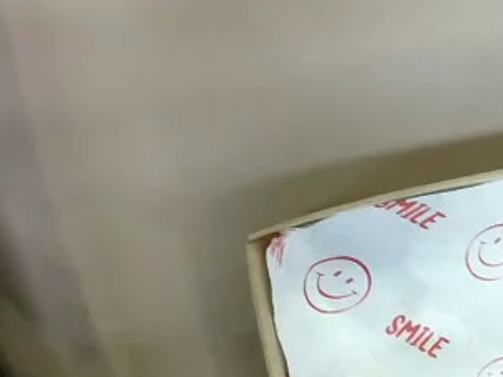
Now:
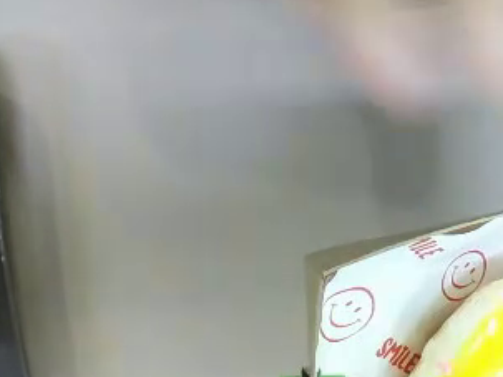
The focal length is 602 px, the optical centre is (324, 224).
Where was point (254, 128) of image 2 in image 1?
out of view
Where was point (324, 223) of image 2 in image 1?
out of view
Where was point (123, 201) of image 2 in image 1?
out of view
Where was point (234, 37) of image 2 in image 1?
out of view
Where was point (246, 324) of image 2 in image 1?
out of view
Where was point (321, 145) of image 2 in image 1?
out of view
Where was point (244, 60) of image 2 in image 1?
out of view
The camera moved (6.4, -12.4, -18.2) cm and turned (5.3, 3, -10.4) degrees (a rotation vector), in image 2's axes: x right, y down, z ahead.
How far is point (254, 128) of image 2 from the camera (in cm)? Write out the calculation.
In image 1: out of view, so can't triangulate
Depth ≈ 30.3 cm
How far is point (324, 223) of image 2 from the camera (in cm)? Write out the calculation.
In image 1: out of view, so can't triangulate
Depth ≈ 31.7 cm
